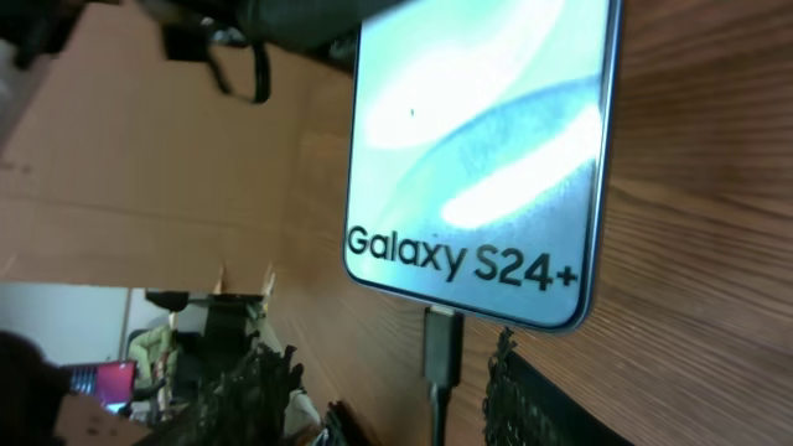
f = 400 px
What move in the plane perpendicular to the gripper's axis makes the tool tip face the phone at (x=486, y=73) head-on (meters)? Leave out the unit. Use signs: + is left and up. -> [-0.024, 0.063]
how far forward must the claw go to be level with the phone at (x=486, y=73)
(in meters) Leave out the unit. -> 0.039
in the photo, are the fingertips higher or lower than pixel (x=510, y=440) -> higher
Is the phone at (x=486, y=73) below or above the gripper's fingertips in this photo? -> above
